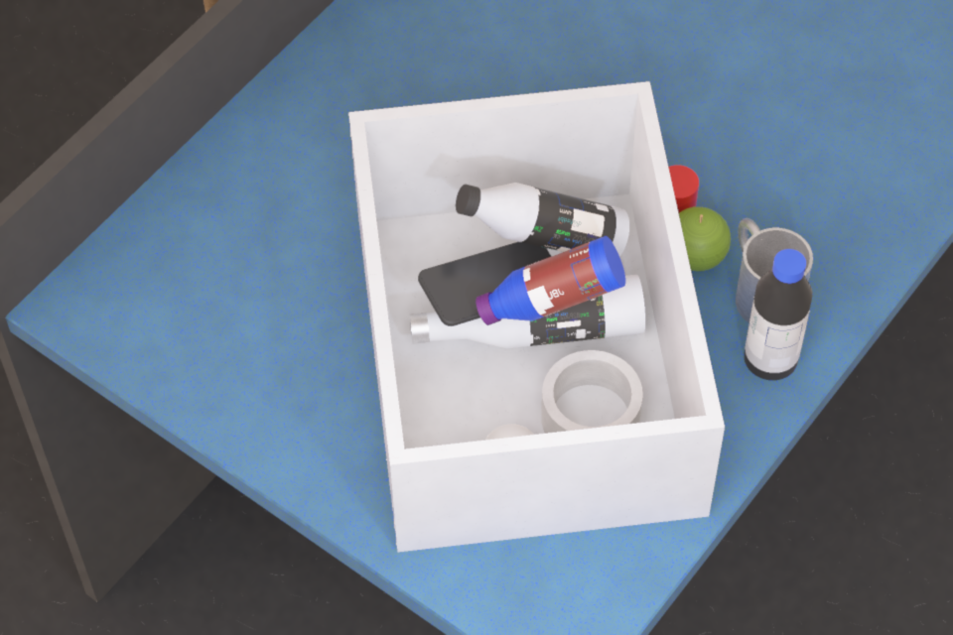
How far is the point at (493, 459) located from the bottle near (543, 216)? Answer in a sentence.
I'd say 0.29 metres.
How far is the point at (461, 221) located from the point at (752, 511)? Answer in a sentence.
I'd say 0.75 metres.
How far is the point at (248, 287) located from the point at (901, 502)? Answer in a sentence.
I'd say 1.03 metres.
How far is the point at (635, 121) located from the point at (552, 125)? Answer in a sentence.
I'd say 0.09 metres.
The bottle near (543, 216) is how far from the camera? Tell me briefly.
Close to 2.10 metres.
Of the two, the point at (552, 125) and the point at (752, 511), which is closest to the camera? Tell me briefly.
Looks like the point at (552, 125).
